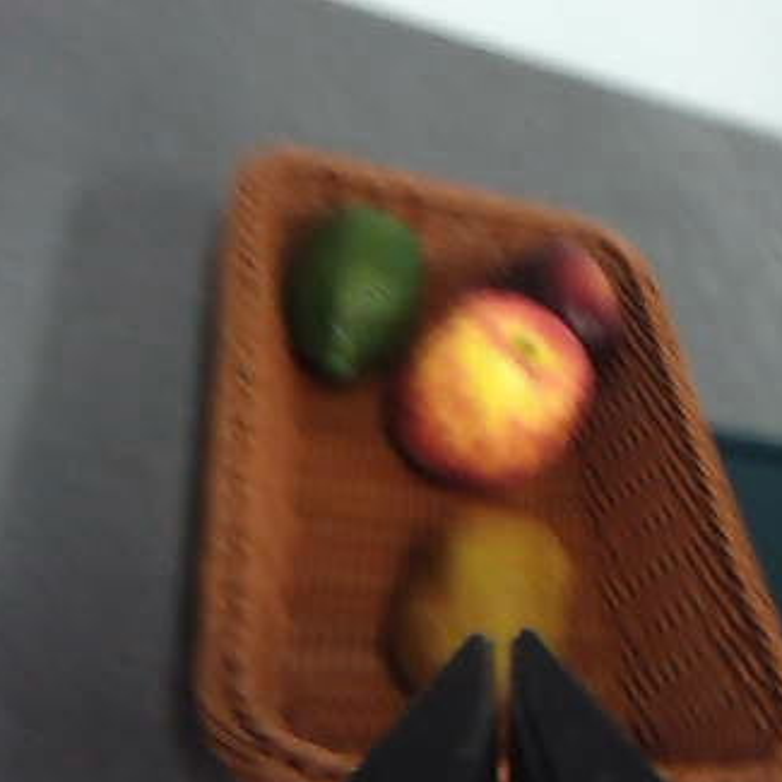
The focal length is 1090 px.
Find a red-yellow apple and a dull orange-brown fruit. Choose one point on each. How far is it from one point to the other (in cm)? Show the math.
Red-yellow apple: pixel (492, 388), depth ≈ 39.4 cm
Dull orange-brown fruit: pixel (482, 576), depth ≈ 34.9 cm
Offset across the image ≈ 6.1 cm
Depth offset = 39.4 - 34.9 = 4.5 cm
Straight-line distance = √(offset across the image² + depth offset²) = √(6.1² + 4.5²) = 7.6 cm
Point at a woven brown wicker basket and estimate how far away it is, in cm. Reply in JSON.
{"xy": [258, 547], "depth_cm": 32.7}
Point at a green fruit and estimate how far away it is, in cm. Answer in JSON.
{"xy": [352, 289], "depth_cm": 42.1}
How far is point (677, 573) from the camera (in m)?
0.410
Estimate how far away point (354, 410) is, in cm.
44.3
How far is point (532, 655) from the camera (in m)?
0.114
